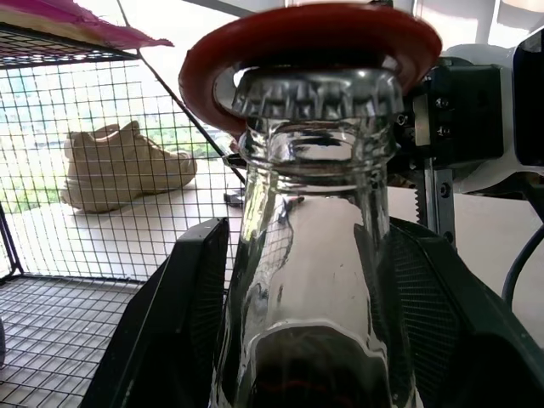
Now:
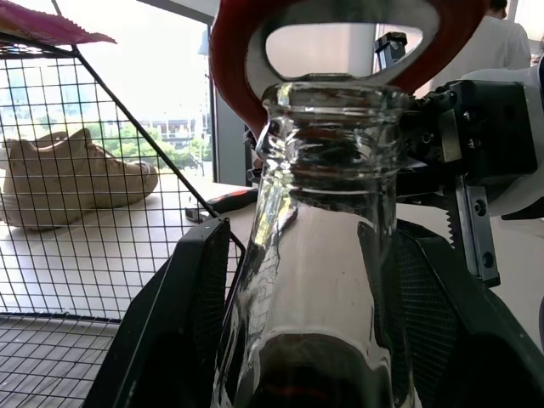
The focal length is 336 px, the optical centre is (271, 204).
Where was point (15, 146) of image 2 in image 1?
[77, 137]
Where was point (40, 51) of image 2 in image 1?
[111, 55]
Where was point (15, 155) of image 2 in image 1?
[77, 144]
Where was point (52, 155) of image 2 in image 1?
[106, 144]
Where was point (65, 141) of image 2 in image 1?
[117, 132]
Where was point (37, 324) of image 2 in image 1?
[99, 282]
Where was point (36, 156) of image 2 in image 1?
[93, 145]
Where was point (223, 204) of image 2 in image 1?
hidden
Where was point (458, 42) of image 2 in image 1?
moved
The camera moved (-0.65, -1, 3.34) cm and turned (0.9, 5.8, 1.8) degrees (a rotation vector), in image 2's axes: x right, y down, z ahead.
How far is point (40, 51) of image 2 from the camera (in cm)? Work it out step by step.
Match in image 1: (111, 55)
Lens distortion: small
Corrected for the turn = (111, 55) rotated by (-0.9, -5.8, -1.8) degrees = (63, 59)
Parallax in x = 63 - 40 = 23 px
Pixels from centre = 63 - 271 = -208 px
Depth = (focal length × move right - pixels from centre × move ahead) / parallax = (336 × (-0.65) - (-208) × 3.34) / 23 = (-218.4 - (-694.72)) / 23 = 476.32 / 23 = 20.7 cm
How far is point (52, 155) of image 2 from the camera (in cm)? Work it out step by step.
Match in image 1: (106, 144)
Lens distortion: small
Corrected for the turn = (106, 144) rotated by (-0.9, -5.8, -1.8) degrees = (60, 152)
Parallax in x = 60 - 52 = 8 px, too small to triangulate
Depth by eye ≈ 47.0 cm
